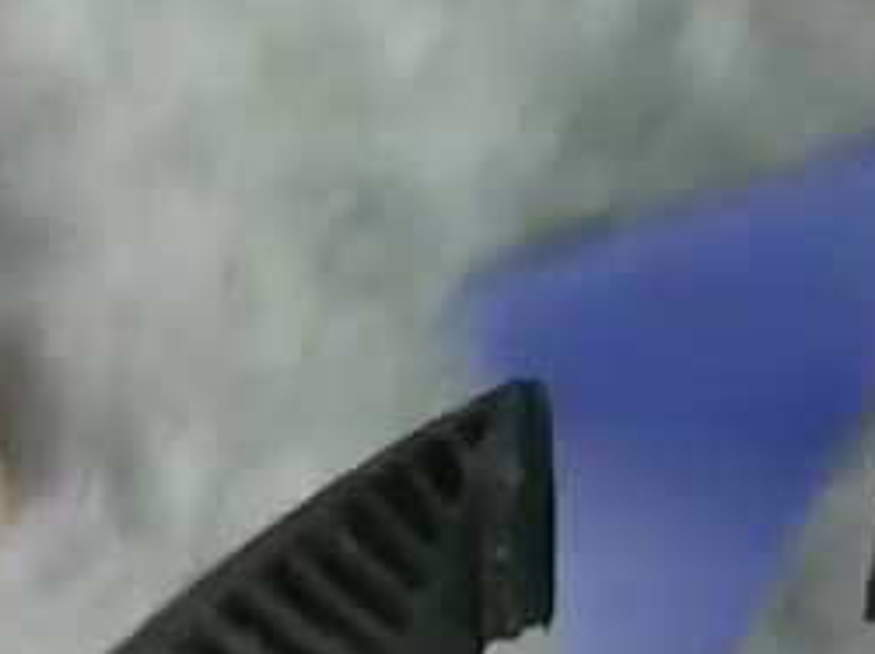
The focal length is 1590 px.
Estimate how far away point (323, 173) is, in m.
0.139
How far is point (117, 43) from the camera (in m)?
0.138
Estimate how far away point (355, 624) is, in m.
0.099
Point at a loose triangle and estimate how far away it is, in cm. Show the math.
Pixel: (726, 299)
Endpoints: (488, 268), (836, 463)
Size in pixels = √((836 - 488)² + (463 - 268)²) = 399 px
Actual size ≈ 3.4 cm
Depth = focal length · actual size / size in pixels = 1590 · 3.4 / 399 = 13.5 cm
